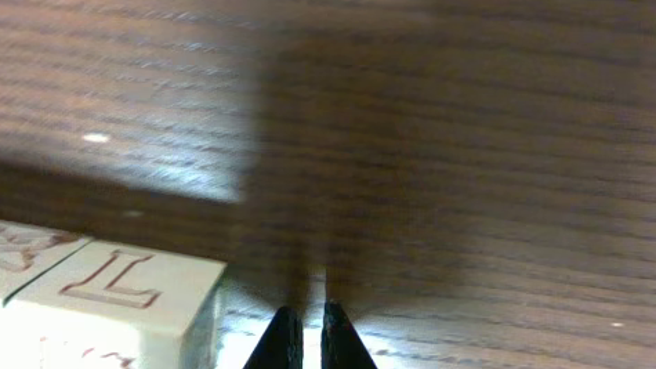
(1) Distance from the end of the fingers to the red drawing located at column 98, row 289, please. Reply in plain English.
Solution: About 0.042 m.
